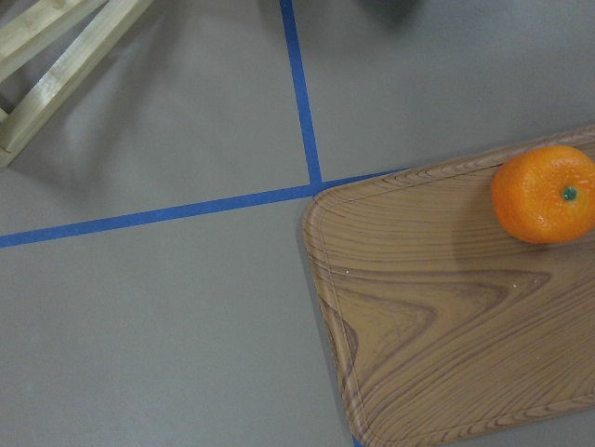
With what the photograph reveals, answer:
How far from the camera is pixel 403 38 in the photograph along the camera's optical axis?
0.356 meters

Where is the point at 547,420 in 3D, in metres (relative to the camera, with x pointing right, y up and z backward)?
(0.198, -0.155, -0.342)

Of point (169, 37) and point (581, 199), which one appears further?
point (169, 37)

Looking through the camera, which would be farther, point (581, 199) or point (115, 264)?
point (115, 264)

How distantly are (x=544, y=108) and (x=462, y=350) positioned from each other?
0.678 feet

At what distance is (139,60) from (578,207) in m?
0.348

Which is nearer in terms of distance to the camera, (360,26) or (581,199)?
(581,199)

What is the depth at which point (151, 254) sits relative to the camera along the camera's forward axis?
35.3cm

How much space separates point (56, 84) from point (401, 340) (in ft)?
1.110

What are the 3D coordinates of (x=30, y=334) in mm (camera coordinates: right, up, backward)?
(-219, -89, -352)

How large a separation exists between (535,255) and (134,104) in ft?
1.128

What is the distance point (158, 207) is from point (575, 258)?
1.094 ft

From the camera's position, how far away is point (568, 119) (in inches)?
13.86

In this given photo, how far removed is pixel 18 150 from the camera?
0.350 m

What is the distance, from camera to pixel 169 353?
350 millimetres

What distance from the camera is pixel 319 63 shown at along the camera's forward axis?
356mm

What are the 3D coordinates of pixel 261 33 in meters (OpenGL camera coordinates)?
(-0.030, 0.158, -0.357)

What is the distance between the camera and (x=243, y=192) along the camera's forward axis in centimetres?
35.3

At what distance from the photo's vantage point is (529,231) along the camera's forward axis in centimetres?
30.1

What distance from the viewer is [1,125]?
343mm

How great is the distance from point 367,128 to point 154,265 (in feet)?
0.677
